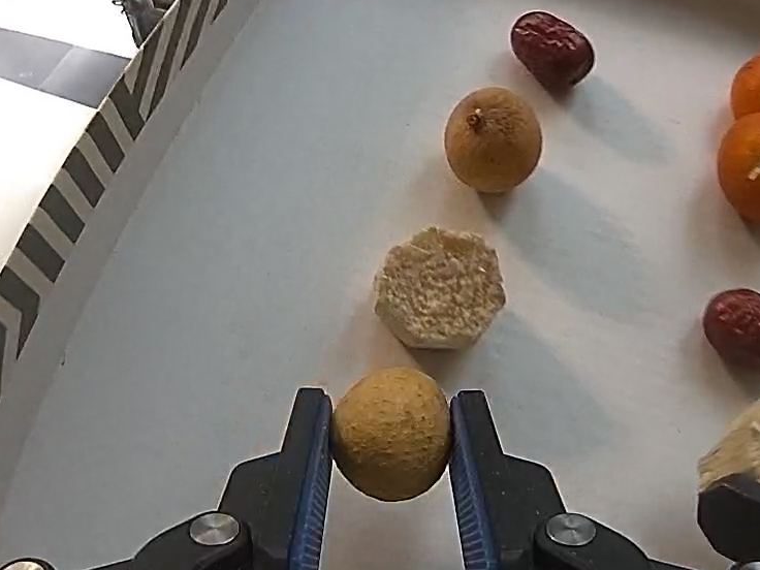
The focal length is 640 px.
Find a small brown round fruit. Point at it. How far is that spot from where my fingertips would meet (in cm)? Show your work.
Where the fingertips would meet: pixel (385, 427), depth ~ 13.1 cm
Small brown round fruit: pixel (495, 138), depth ~ 15.3 cm
Forward = object depth - fingertip depth = 15.3 - 13.1 = 2.2 cm
Right of the fingertips ~ 2.7 cm
Down from the fingertips ~ -6.5 cm
Straight-line distance = sqrt(forward**2 + right**2 + down**2) = sqrt(2.2**2 + 2.7**2 + (-6.5)**2) = 7.4 cm
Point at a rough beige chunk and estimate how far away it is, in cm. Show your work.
Location: (437, 288)
Edge pixels: (374, 288), (502, 288)
Apparent span = 502 - 374 = 128 px
Physical span ~ 2.8 cm
Depth = focal length * physical span / apparent span = 640 * 2.8 / 128 = 14.0 cm
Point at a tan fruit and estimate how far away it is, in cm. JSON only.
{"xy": [391, 428], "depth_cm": 10.7}
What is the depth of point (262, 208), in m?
0.17
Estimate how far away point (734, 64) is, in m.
0.20
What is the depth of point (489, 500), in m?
0.09
